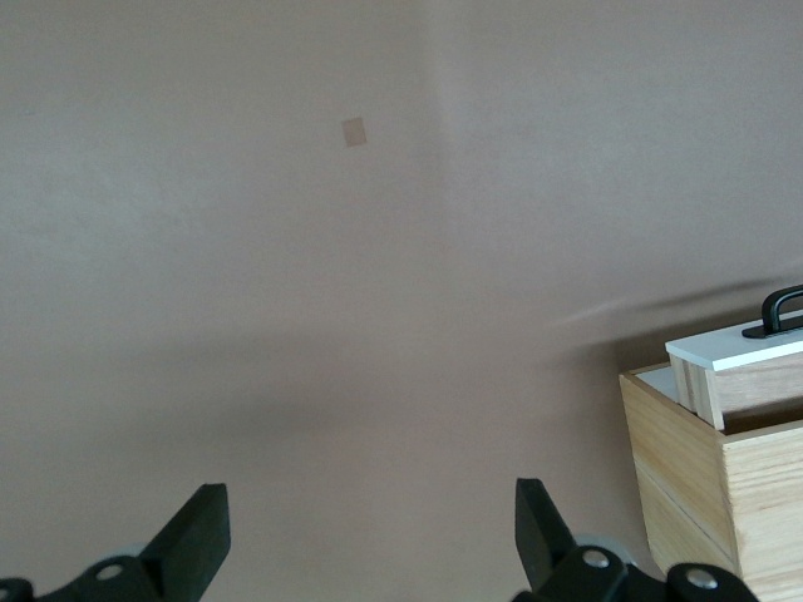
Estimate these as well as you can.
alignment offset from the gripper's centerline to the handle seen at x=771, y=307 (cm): right 33, up 4
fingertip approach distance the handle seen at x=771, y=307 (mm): 262
